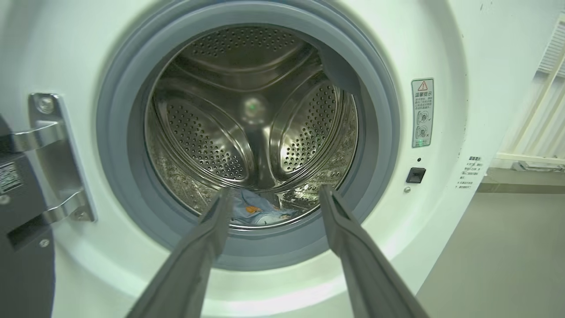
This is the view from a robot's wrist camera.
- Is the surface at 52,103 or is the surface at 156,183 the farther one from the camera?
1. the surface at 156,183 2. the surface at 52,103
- 1
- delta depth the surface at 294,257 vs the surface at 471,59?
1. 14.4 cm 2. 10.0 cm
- 2
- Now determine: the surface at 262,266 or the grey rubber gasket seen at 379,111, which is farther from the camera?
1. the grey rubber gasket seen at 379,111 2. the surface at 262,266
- 2
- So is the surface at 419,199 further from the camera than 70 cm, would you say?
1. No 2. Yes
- 1
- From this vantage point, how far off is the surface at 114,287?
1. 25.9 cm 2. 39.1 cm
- 1
